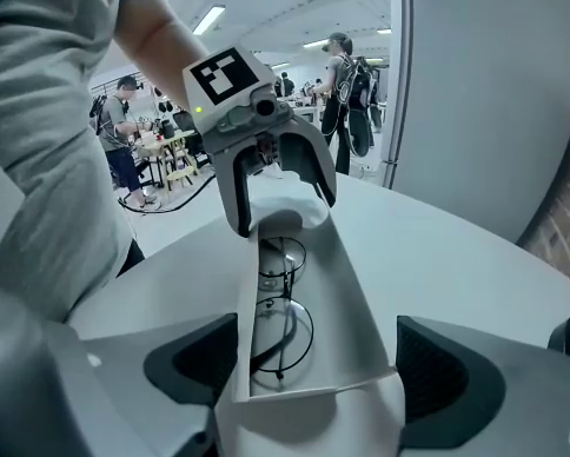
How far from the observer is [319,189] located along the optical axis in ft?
0.65

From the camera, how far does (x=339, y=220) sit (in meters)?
0.22

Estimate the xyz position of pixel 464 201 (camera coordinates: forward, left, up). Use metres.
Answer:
(0.387, -0.560, 0.090)

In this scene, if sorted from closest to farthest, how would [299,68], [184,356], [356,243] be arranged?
1. [184,356]
2. [356,243]
3. [299,68]

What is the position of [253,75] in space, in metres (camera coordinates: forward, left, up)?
(0.153, 0.038, 0.156)

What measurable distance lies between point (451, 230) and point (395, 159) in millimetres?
439

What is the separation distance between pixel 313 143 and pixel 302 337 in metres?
0.19

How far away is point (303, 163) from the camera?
8.81 inches

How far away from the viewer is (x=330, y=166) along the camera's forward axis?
190 mm

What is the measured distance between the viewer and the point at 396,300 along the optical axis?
126 millimetres

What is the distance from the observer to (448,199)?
1.409ft

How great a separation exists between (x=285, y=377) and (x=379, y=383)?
0.06 m

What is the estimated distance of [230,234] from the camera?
228 millimetres

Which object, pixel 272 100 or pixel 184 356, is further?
pixel 272 100

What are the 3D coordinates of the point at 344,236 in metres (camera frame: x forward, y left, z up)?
(0.199, -0.069, -0.009)

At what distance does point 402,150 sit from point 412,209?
392mm

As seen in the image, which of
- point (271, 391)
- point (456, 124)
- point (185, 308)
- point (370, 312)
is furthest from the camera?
point (456, 124)

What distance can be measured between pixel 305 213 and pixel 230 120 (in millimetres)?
142

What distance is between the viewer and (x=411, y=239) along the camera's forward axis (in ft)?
0.58

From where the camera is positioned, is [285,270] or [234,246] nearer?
[285,270]

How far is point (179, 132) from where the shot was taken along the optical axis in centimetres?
233.2

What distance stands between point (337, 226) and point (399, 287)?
0.10 metres

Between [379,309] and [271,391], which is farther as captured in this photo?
[379,309]
